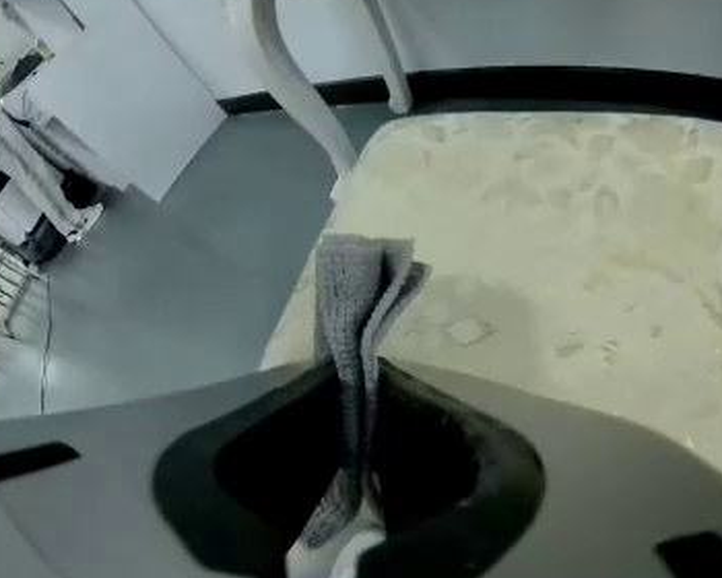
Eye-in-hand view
**Question:** Point column 628, row 339 is how far from the camera?
**Answer:** approximately 11.4 centimeters

**Question:** Give a pixel on the seat, and its distance along the optical axis in cm.
**Answer:** column 638, row 273, 11.8 centimeters

**Question:** the depth at point column 199, row 65?
**Answer:** approximately 105.8 centimeters

**Question:** How far from the camera would you say the folded grey cloth is?
**Answer:** approximately 9.2 centimeters

